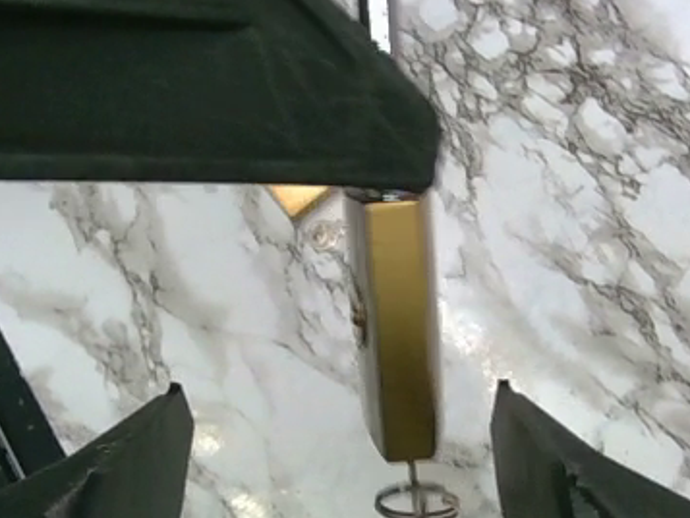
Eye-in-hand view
1. How much is the distance from pixel x=18, y=511 to pixel x=513, y=87, in cm? No need to be exact.
42
2. What is the distance between the camera and pixel x=91, y=259, in cm? No need to be exact.
50
3. Tell me the distance from the viewpoint to pixel x=149, y=356. Report lengths in cm. No need to be exact.
46
4. pixel x=113, y=408 vs pixel x=18, y=511, which is further away
pixel x=113, y=408
5. I need to know if pixel x=513, y=87 is closer than 30 centimeters to the camera. Answer yes or no.
No.
6. Let me check the distance from pixel x=113, y=408 to pixel x=149, y=356. Report lengths in cm. No need to be exact.
4
7. what depth is pixel x=445, y=350 at
Report lengths in cm. No need to be exact.
41
8. How far is pixel x=103, y=271 from where the picture was taken, in cm? No need to be exact.
49
